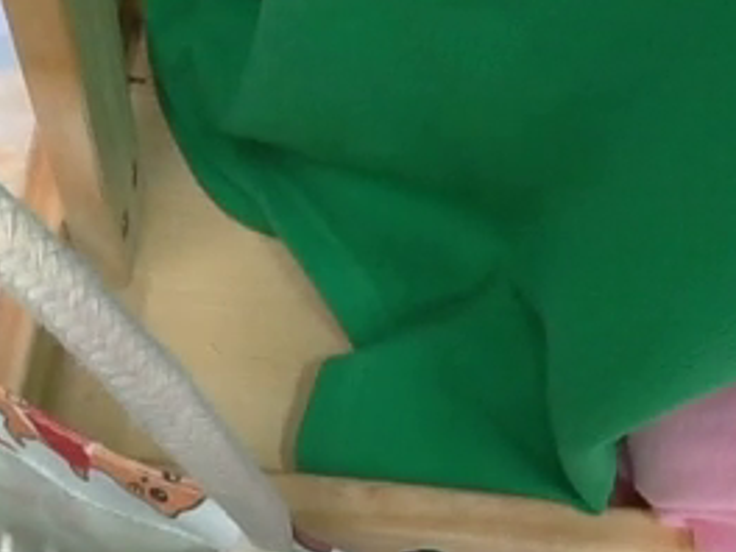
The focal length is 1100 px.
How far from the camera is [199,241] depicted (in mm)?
409

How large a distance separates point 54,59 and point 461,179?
0.13 metres

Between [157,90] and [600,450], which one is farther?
[157,90]

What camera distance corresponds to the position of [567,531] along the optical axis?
1.045 feet

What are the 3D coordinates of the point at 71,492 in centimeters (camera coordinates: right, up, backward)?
(-6.7, -4.8, -23.8)

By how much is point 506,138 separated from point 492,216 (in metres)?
0.05

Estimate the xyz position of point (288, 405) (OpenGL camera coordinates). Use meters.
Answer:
(-0.028, -0.045, -0.379)

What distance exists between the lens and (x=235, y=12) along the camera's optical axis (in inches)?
15.29

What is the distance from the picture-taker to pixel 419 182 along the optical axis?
36.4 centimetres

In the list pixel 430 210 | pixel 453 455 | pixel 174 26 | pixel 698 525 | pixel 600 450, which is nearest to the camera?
pixel 600 450

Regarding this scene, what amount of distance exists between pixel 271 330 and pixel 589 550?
0.14 metres

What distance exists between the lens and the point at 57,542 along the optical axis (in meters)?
0.27

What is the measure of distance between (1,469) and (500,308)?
18.0 centimetres

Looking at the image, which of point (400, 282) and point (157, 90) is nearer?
point (400, 282)

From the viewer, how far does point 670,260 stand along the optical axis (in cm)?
24.9

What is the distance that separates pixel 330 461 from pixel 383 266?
2.92 inches

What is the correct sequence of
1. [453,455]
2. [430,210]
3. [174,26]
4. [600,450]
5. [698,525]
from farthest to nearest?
[174,26] → [430,210] → [453,455] → [698,525] → [600,450]

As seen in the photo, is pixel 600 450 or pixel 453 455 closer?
pixel 600 450

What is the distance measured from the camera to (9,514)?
27.2cm

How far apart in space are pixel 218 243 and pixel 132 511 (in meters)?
0.19

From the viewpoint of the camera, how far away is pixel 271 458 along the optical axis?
369 millimetres

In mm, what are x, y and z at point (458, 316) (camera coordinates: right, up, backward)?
(29, -14, -370)

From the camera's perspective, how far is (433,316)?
14.71 inches
